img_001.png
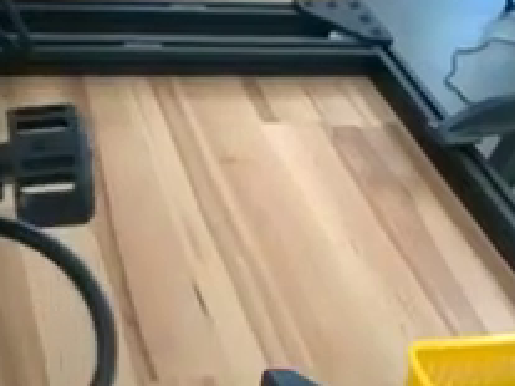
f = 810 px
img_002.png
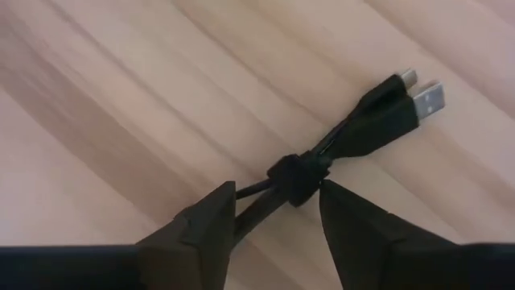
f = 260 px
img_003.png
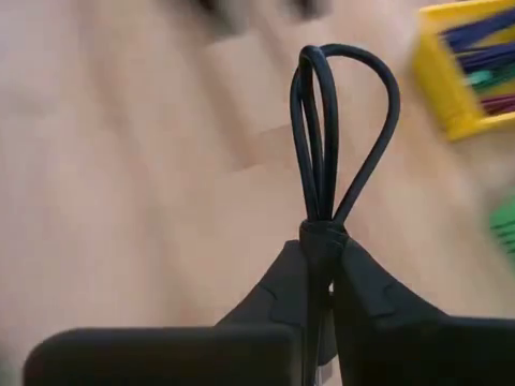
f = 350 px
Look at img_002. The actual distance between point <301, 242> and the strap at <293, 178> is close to 4 cm.
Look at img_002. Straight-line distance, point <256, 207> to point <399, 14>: 11 cm.
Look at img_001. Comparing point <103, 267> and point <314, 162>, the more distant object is point <314, 162>.
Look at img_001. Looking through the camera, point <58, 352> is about 38 cm away.
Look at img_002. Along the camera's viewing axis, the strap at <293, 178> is 11 cm out.
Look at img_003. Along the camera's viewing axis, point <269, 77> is 31 cm out.
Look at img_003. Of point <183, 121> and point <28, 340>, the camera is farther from point <183, 121>.
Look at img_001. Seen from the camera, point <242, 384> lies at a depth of 40 cm.
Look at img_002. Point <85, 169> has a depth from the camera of 14 cm.
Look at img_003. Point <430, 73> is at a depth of 29 cm.
